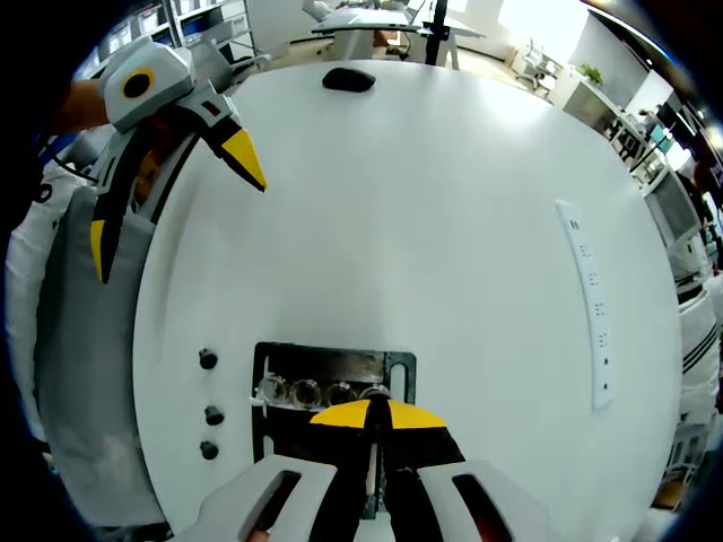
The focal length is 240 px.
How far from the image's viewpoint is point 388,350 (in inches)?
7.76

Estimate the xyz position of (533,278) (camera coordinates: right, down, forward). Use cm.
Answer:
(18.0, -1.3, 22.4)

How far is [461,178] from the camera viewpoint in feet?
0.845

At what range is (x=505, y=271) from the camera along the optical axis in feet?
0.735

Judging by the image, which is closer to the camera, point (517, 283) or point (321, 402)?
point (321, 402)

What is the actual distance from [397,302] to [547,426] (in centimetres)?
21.9

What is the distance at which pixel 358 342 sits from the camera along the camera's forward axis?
199mm

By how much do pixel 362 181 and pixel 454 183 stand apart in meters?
0.110

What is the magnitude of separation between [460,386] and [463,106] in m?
0.446

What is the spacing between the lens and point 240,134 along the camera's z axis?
11.9 cm

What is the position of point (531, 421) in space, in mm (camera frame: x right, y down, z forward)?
(164, 136, 178)

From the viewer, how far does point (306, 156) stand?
0.259 metres

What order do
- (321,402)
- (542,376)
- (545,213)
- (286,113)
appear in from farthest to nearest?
1. (286,113)
2. (545,213)
3. (542,376)
4. (321,402)

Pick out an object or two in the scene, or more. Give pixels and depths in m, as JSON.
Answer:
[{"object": "vials", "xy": [304, 392], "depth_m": 0.139}]

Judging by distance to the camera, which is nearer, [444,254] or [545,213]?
[444,254]

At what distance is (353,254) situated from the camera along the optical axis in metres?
0.222

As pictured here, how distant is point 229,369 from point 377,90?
1.540 ft

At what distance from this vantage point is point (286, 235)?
225 millimetres
